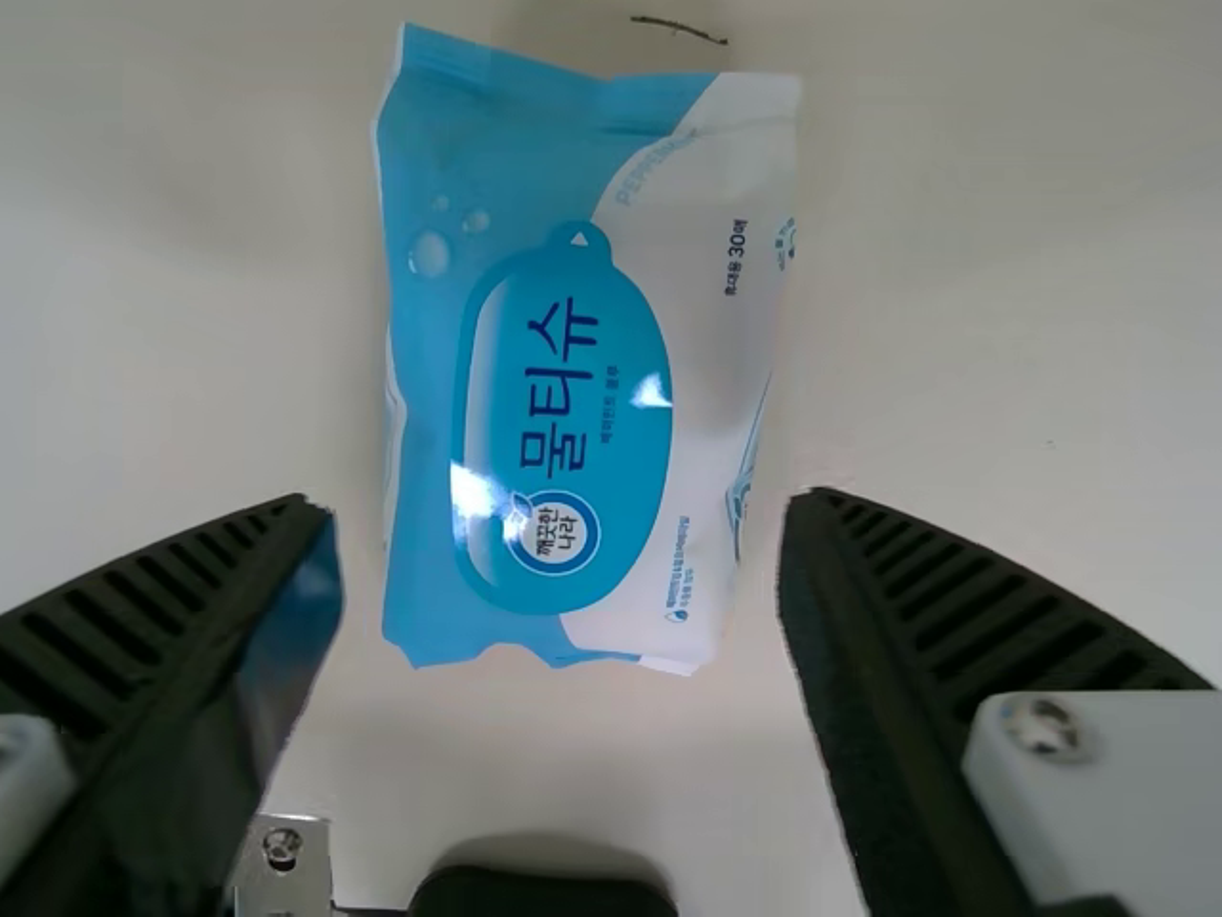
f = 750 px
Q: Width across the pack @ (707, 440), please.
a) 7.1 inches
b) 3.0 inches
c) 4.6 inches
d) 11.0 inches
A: b
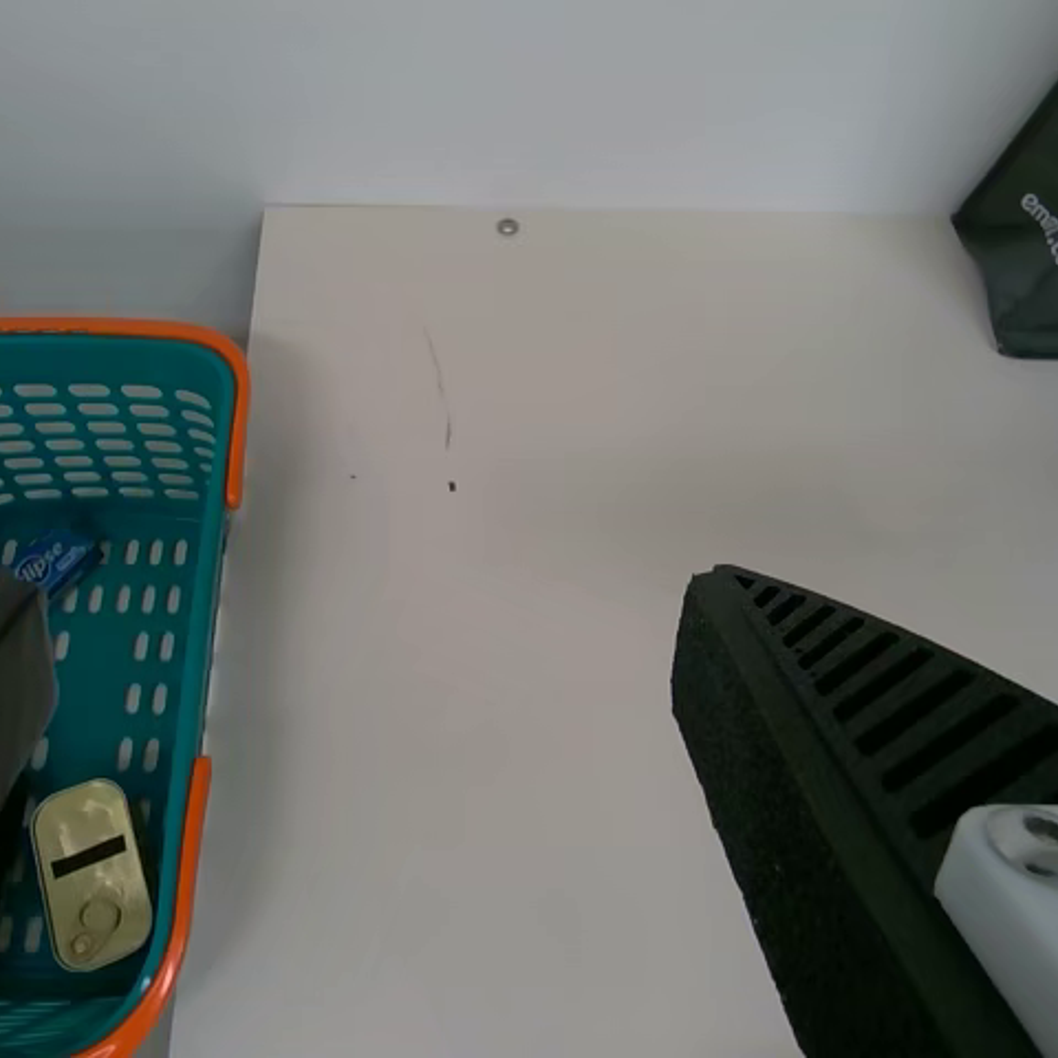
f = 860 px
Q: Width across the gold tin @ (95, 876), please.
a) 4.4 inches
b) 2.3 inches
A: b
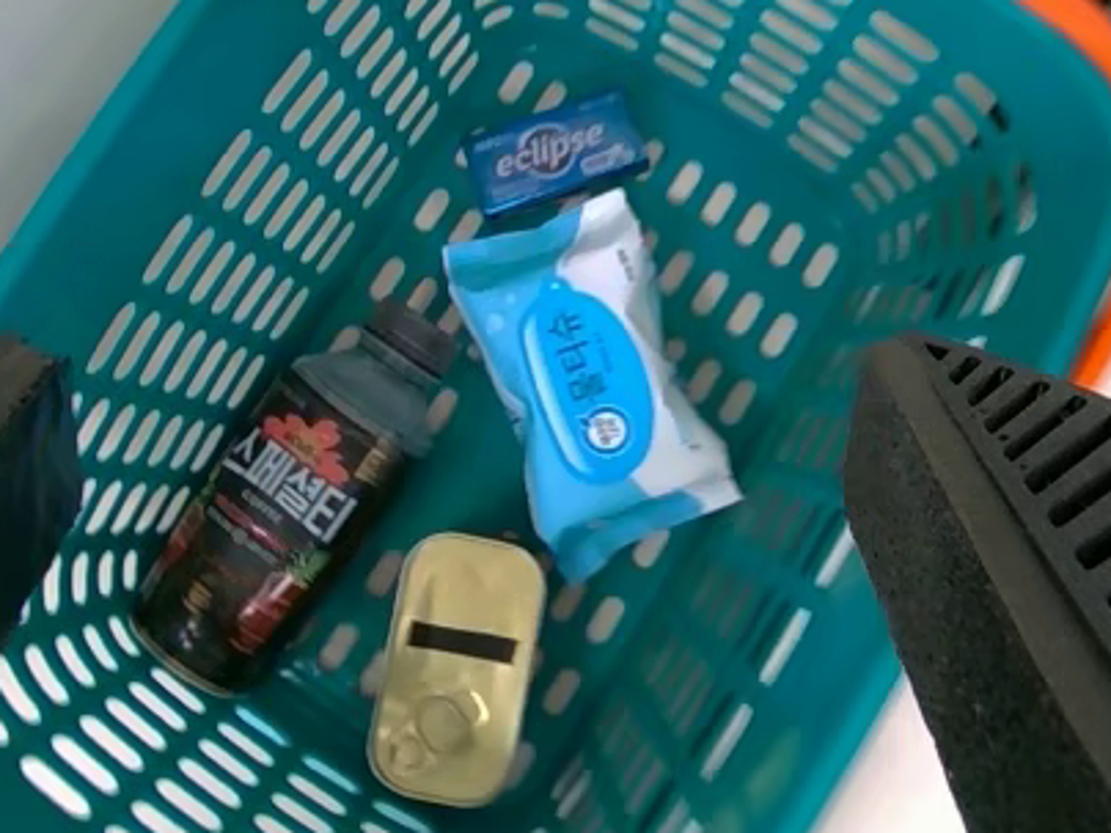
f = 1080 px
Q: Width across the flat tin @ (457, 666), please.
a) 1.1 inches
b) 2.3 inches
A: b
